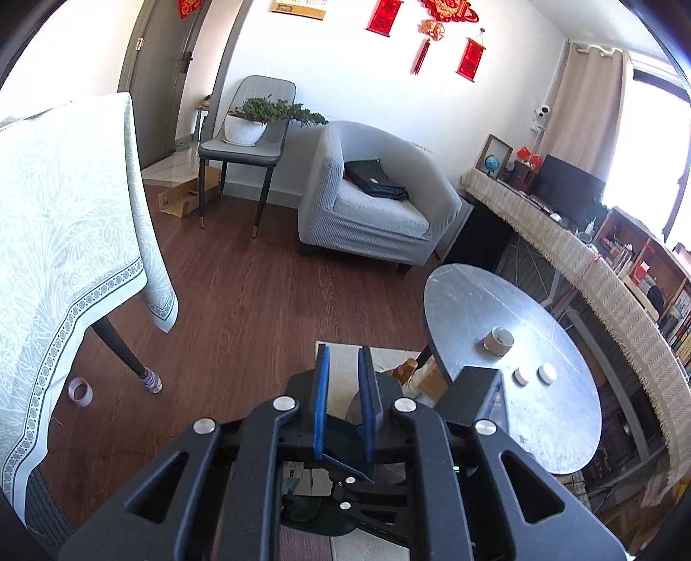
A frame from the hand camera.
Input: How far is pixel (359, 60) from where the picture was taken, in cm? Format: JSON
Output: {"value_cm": 113.6}
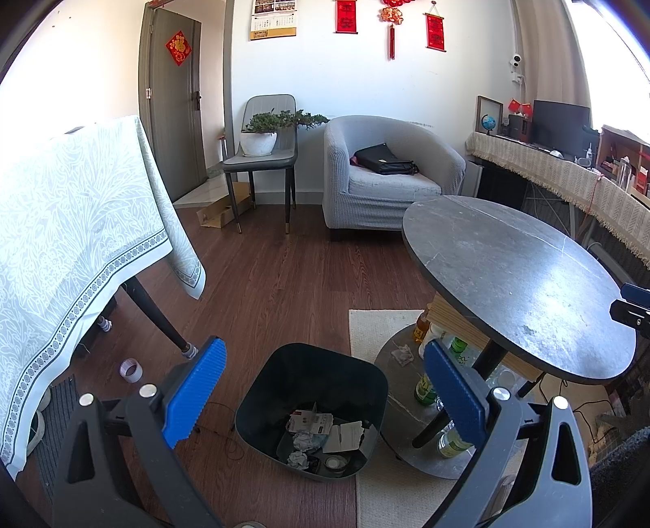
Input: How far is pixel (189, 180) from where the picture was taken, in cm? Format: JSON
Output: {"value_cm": 221.5}
